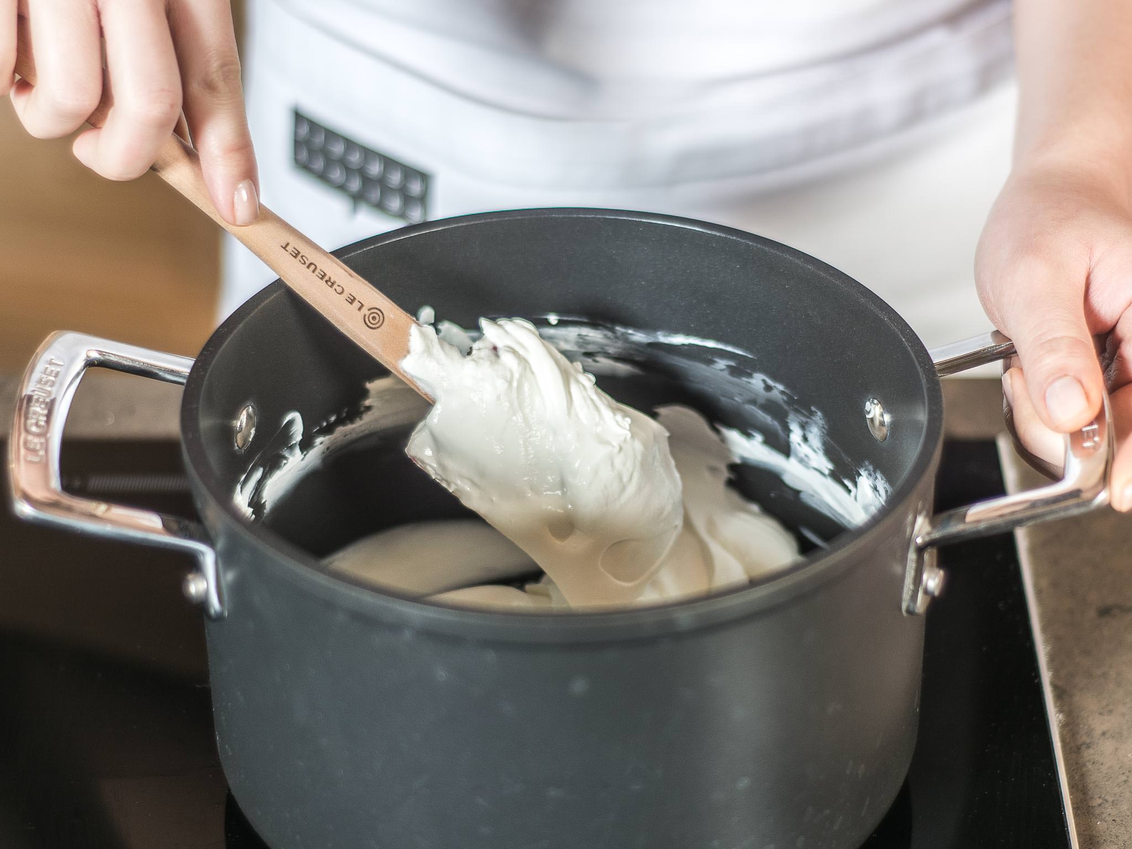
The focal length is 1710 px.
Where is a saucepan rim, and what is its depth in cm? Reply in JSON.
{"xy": [571, 620], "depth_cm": 46.9}
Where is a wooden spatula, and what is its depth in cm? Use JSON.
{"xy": [281, 249], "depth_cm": 60.6}
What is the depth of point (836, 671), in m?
0.512
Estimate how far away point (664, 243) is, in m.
0.645
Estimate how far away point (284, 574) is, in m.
0.485
